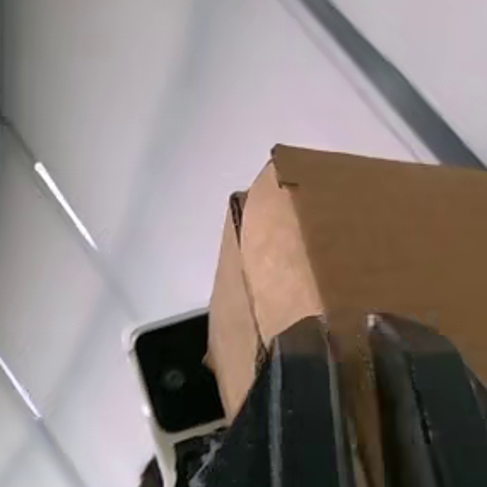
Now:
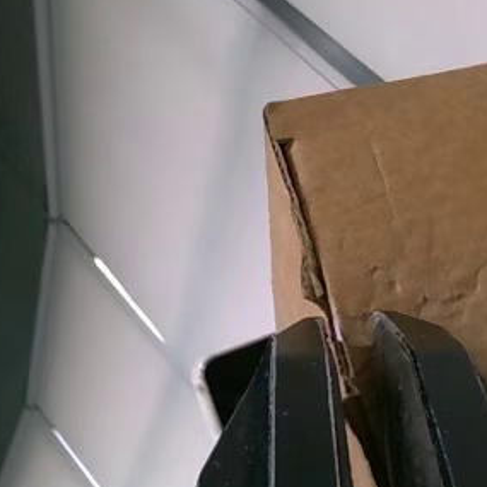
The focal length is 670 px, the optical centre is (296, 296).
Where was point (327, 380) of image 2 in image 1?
on the gripper
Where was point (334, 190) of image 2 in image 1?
moved
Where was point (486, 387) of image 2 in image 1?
on the gripper
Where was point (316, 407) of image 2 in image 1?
on the gripper
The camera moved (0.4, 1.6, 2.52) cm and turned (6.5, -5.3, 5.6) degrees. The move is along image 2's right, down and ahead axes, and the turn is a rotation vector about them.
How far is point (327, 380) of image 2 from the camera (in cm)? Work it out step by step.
Match in image 1: it moves with the camera, so can't triangulate
Depth ≈ 7.7 cm
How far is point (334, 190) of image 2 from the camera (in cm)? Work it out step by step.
Match in image 1: it moved, so can't triangulate
Depth ≈ 11.5 cm
